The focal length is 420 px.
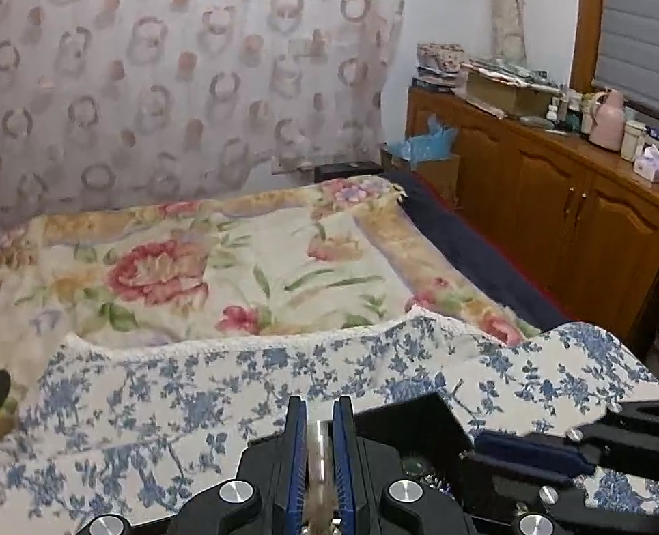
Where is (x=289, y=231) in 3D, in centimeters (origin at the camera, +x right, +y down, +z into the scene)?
(-10.7, -9.8, 114.2)

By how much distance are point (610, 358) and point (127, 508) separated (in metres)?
0.47

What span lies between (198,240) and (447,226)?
702 mm

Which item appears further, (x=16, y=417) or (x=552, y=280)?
(x=552, y=280)

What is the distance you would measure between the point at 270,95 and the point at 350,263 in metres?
1.20

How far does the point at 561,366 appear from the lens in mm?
359

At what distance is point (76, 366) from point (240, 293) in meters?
0.40

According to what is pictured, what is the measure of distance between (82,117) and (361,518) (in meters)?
1.96

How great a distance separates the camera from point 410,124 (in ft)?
7.12

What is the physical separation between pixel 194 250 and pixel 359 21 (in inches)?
56.91

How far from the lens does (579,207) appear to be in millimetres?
1294

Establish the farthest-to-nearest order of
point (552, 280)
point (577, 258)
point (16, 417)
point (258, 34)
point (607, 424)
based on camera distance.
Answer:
point (258, 34) → point (552, 280) → point (577, 258) → point (16, 417) → point (607, 424)

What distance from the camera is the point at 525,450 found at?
158mm

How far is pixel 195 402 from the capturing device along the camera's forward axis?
1.931 ft

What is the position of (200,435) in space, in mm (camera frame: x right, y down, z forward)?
(-97, 125, 287)

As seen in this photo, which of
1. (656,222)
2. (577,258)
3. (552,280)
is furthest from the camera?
(552,280)

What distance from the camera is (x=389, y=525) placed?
2.75 inches

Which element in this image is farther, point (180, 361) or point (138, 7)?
point (138, 7)

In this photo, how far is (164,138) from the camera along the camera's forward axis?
175.4cm

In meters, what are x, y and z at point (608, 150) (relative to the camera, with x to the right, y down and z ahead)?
(1.107, -0.492, 1.366)

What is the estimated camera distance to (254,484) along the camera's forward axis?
0.270 ft

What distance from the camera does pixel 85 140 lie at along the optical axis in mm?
1591
